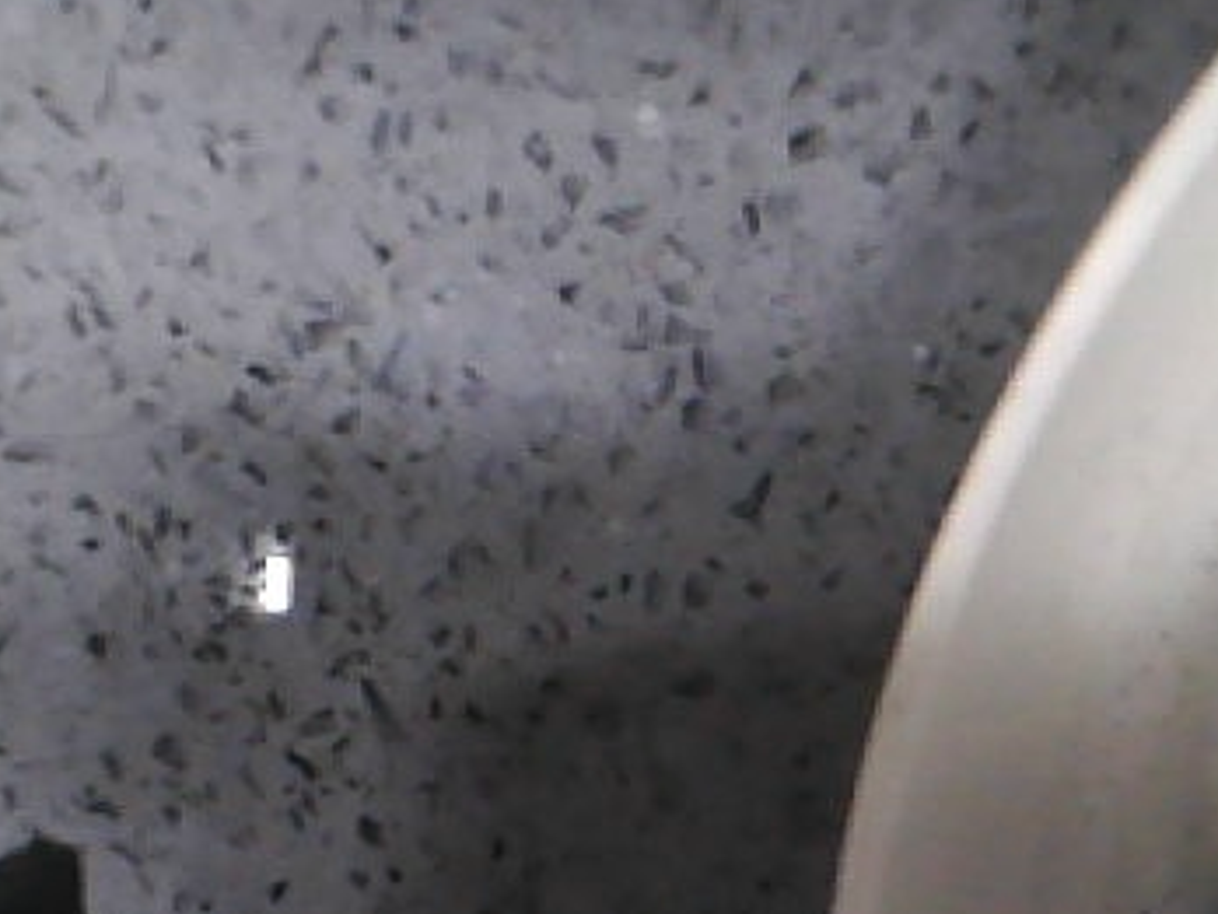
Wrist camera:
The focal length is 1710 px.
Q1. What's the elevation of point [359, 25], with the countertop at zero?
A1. 0 mm

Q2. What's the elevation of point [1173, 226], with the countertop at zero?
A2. 25 mm

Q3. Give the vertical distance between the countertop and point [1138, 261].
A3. 25 mm

